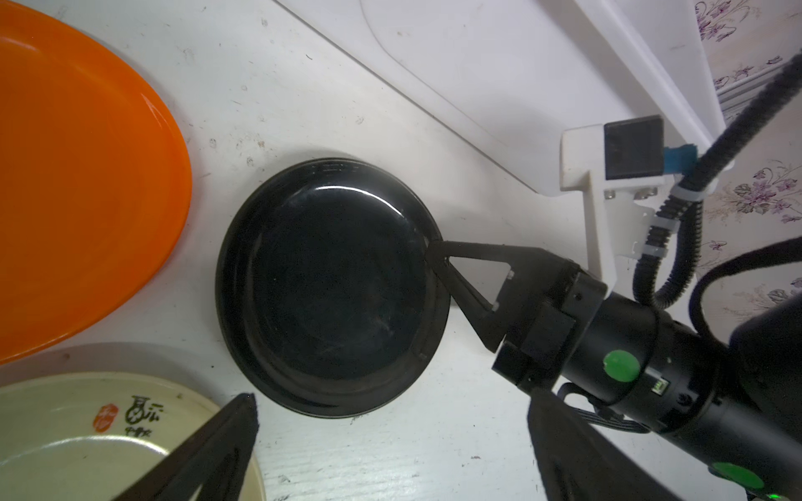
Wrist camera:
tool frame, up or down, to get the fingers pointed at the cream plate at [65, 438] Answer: down
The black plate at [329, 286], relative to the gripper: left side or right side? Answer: left
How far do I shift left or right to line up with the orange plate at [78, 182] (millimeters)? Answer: left 149mm
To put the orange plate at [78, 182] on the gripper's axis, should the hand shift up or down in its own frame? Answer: up
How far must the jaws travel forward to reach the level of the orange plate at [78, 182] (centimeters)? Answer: 6.8cm
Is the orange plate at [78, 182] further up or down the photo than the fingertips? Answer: up
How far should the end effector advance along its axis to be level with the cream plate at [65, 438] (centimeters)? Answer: 0.5cm
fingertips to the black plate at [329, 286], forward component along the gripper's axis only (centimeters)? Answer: 9.2cm
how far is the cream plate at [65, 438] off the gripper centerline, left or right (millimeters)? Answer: left 132mm
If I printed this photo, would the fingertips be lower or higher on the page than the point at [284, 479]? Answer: higher
